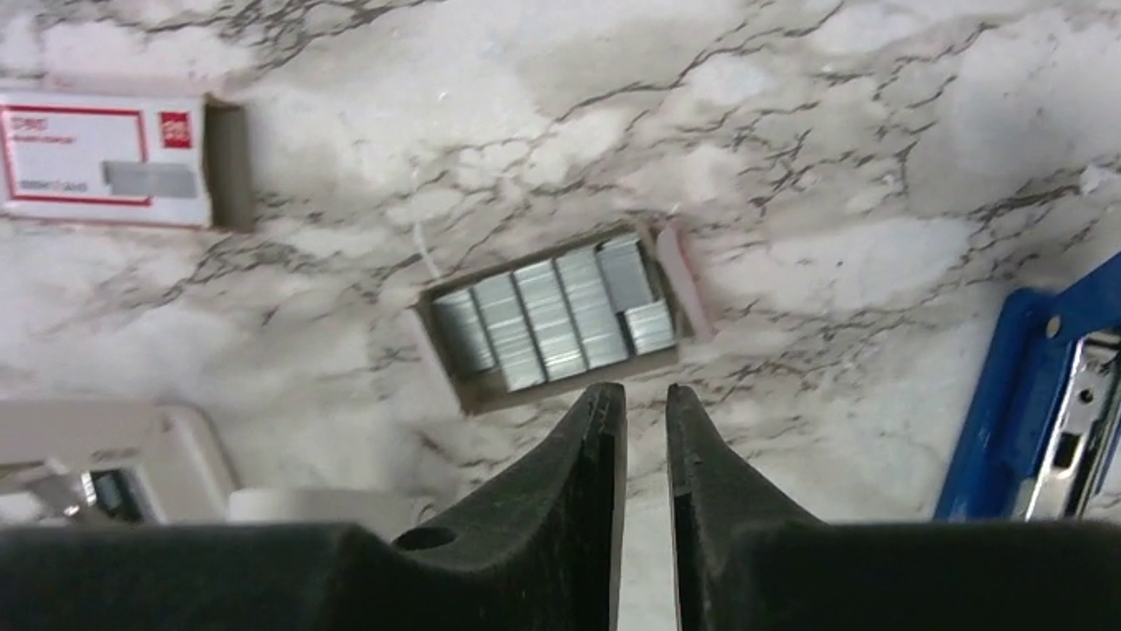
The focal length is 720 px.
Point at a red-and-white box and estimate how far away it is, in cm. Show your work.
Location: (126, 159)
Opposite edges: (112, 222), (116, 96)
Span in pixels = sqrt((116 - 112)^2 + (222 - 96)^2) = 126 px
True span: about 3.6 cm
Distance = focal length * true span / span in pixels = 720 * 3.6 / 126 = 20.6 cm
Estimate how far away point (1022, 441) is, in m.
0.20
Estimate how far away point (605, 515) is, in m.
0.11
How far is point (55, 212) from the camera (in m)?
0.21
